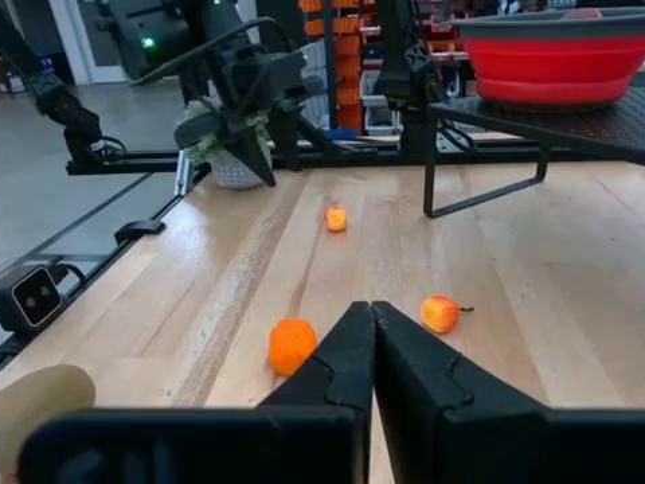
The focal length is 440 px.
[request] Where along the depth axis is the surface at (587, 250), counting from the camera?
[reply] ~446 mm
[request] Estimate how far from the lens the surface at (51, 363) is.
[reply] ~355 mm
[request] I wonder if the surface at (237, 152) is further away from the camera than the surface at (38, 248). Answer yes or no.
[reply] No
